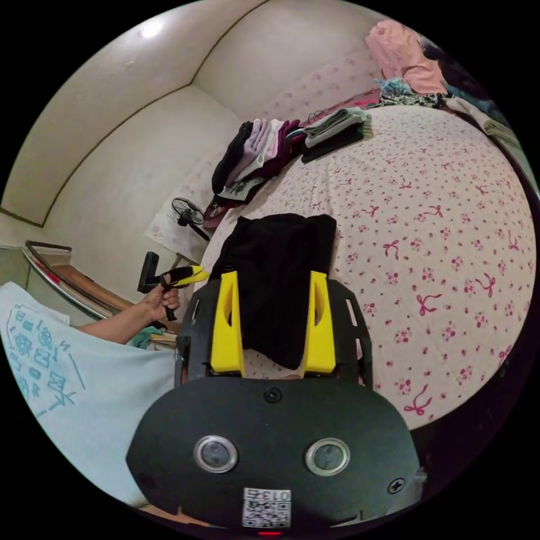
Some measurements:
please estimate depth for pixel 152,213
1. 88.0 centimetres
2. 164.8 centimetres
2
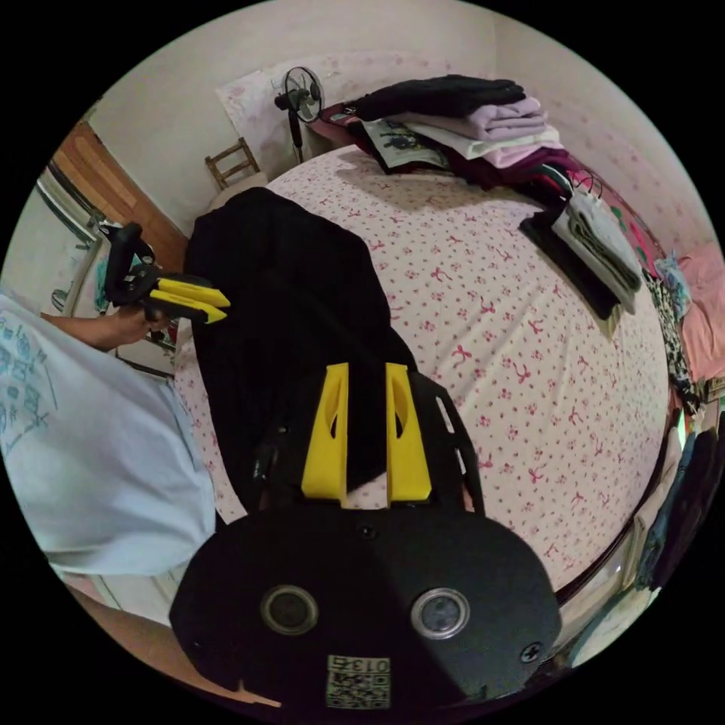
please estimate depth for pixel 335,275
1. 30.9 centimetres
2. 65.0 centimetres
1
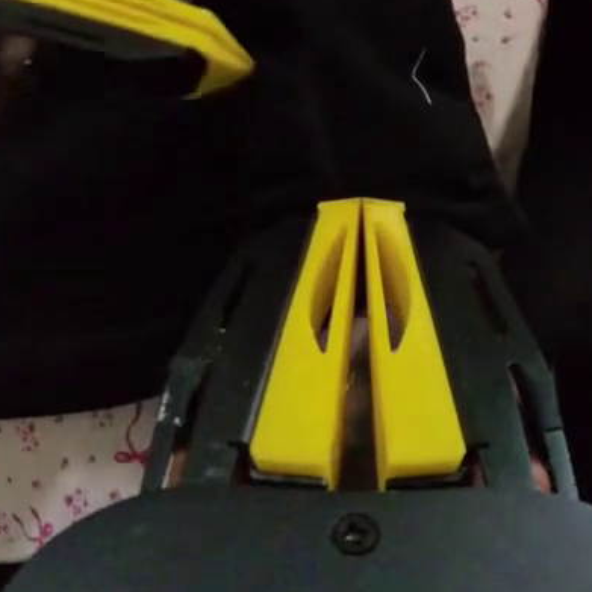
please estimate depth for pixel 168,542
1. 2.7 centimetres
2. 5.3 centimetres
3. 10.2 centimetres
2
